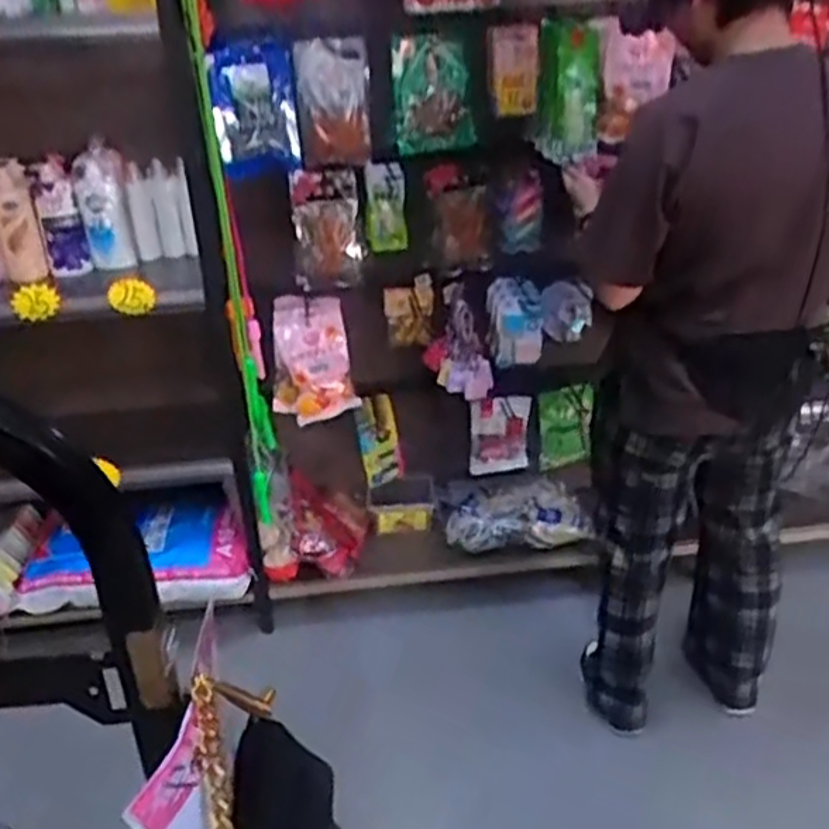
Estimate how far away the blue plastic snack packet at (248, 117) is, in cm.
169.1
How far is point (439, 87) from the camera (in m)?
1.775
